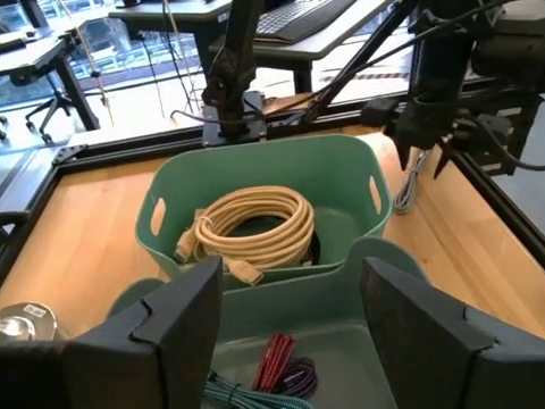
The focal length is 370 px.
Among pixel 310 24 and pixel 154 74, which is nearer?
pixel 310 24

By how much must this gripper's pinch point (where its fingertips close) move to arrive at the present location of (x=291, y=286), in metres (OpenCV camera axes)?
(0.014, 0.065, 0.270)

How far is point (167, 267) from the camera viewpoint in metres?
0.399

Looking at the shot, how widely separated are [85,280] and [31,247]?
0.483ft

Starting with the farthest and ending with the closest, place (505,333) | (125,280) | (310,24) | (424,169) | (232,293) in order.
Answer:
(310,24)
(424,169)
(125,280)
(232,293)
(505,333)

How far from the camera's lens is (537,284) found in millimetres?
432

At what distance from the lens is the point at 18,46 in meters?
1.957

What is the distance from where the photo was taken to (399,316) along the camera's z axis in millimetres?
82

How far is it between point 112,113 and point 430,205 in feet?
9.279

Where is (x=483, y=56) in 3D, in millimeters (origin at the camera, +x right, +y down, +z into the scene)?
(244, -172, 435)

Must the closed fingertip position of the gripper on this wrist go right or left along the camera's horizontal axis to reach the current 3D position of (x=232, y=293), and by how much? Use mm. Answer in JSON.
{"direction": "left", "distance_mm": 47}

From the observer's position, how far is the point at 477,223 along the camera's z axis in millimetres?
513

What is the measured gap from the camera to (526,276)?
17.37 inches

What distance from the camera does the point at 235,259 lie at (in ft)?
1.292

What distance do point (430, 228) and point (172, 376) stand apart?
0.508 meters

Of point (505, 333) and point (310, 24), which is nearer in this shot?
point (505, 333)

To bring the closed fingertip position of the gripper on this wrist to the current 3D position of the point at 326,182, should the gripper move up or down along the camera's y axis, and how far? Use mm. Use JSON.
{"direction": "up", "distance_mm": 52}

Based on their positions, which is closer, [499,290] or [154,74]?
[499,290]

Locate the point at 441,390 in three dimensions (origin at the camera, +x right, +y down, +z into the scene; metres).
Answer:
(0.031, 0.034, 0.068)

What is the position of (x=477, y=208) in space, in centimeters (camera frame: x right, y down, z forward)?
(29.1, 0.6, 53.4)

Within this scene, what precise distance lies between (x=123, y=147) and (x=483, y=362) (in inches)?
32.22

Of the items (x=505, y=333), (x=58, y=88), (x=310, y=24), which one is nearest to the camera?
(x=505, y=333)

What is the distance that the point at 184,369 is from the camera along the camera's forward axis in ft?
0.229

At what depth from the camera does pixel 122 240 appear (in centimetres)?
56.8

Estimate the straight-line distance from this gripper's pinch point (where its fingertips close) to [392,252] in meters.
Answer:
0.278

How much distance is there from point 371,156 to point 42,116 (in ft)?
11.748

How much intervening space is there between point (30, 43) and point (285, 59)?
5.865 feet
